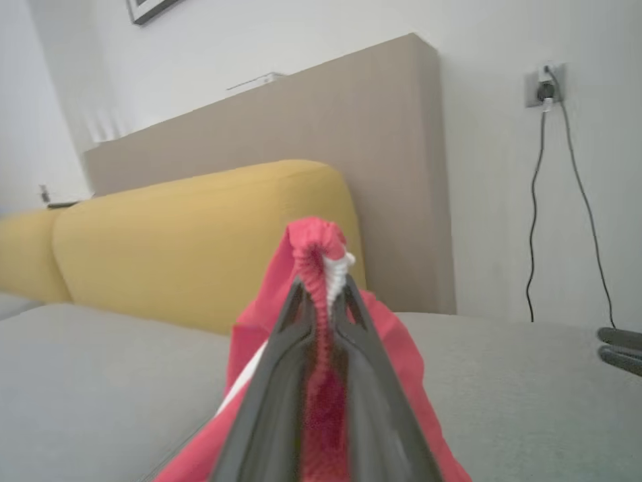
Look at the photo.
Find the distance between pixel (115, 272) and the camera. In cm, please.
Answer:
The depth is 101.9cm.
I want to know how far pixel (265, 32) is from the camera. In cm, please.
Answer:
About 116.3cm.
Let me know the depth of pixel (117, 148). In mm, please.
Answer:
Somewhere near 1358mm.
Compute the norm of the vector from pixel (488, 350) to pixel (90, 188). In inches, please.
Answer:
Close to 69.4in.
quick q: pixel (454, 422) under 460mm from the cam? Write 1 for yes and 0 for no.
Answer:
1
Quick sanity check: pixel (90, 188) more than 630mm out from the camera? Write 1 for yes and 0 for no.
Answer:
1
